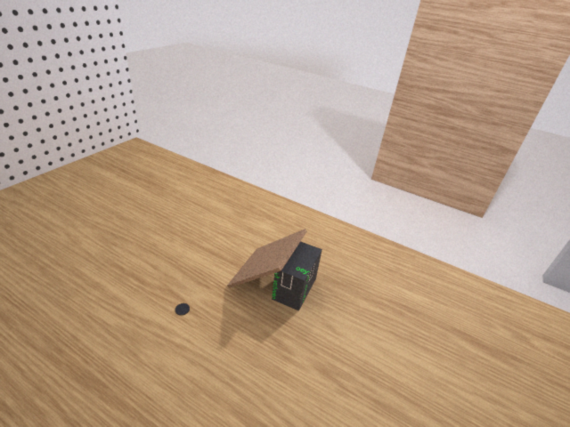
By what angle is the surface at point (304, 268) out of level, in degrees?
1
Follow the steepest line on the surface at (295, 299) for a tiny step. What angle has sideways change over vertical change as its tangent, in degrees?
0
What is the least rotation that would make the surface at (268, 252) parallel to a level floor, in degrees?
44
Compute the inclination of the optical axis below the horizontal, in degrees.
36
